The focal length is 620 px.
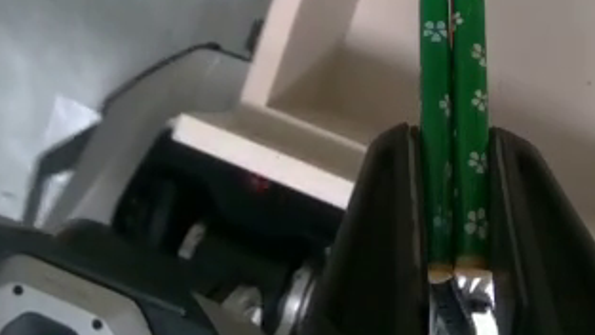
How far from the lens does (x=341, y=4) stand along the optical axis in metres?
0.466

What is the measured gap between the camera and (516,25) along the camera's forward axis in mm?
457

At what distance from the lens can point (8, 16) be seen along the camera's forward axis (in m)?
1.042

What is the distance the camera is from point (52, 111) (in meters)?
1.051

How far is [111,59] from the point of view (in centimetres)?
99.2

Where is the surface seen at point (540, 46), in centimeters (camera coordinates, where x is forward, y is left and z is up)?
(45.2, -18.6, 9.3)

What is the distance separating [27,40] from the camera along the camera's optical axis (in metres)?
1.039

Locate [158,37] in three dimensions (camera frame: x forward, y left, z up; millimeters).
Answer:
(950, 196, 190)

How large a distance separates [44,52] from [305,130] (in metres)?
0.752

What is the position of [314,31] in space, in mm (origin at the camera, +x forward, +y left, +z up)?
(438, -13, 95)

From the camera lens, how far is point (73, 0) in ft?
3.253

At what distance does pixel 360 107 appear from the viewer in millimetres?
516

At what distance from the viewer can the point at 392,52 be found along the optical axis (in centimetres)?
50.1

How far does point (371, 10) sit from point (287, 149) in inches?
6.95
